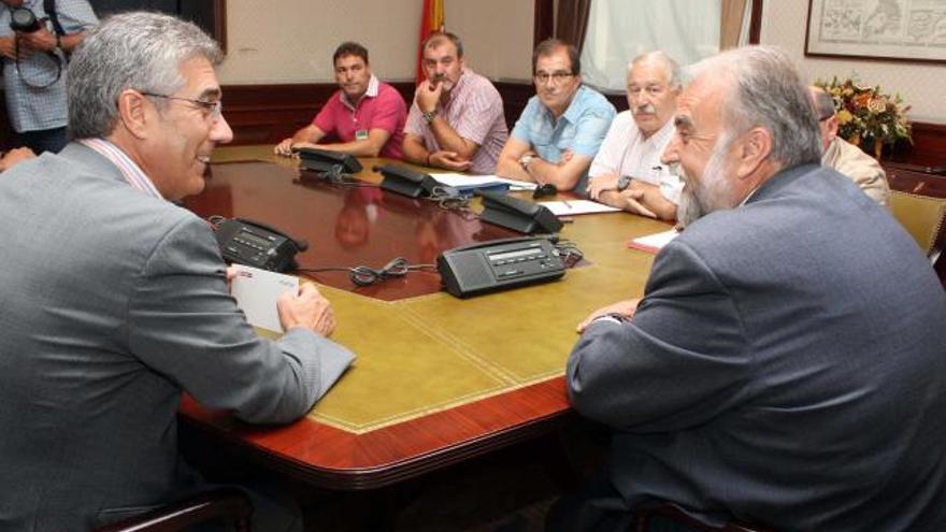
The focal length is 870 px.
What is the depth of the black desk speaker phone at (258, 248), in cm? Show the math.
Edges: (212, 228), (308, 246)
Actual span parallel to the image plane ≈ 24.6 cm
Span in pixels = √((308 - 212)² + (246 - 228)²) = 98 px
Depth = focal length × actual span / span in pixels = 870 × 24.6 / 98 = 218.4 cm
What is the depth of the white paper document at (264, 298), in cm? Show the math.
Edges: (232, 279), (296, 293)
Actual span parallel to the image plane ≈ 13.2 cm
Span in pixels = √((296 - 232)² + (293 - 279)²) = 66 px
Depth = focal length × actual span / span in pixels = 870 × 13.2 / 66 = 174.0 cm
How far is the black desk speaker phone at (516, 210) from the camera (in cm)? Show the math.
Edges: (481, 202), (562, 227)
Actual span parallel to the image plane ≈ 25.9 cm
Span in pixels = √((562 - 481)² + (227 - 202)²) = 85 px
Depth = focal length × actual span / span in pixels = 870 × 25.9 / 85 = 265.1 cm
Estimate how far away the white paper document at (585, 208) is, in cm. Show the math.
Edges: (540, 202), (620, 210)
Actual span parallel to the image plane ≈ 28.3 cm
Span in pixels = √((620 - 540)² + (210 - 202)²) = 80 px
Depth = focal length × actual span / span in pixels = 870 × 28.3 / 80 = 307.8 cm
